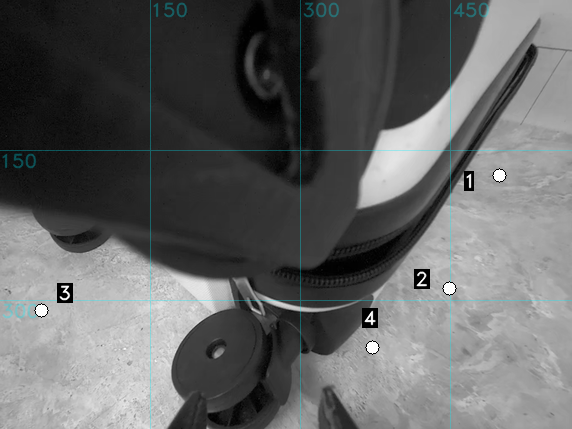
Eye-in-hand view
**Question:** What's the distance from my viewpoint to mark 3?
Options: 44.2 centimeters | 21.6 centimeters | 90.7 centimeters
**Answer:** 21.6 centimeters

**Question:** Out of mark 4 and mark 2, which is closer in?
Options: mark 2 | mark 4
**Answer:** mark 4

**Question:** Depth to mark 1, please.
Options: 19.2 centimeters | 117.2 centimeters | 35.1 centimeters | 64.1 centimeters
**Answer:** 35.1 centimeters

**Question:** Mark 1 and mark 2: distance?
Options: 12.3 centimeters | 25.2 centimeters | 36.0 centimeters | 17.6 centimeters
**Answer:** 17.6 centimeters

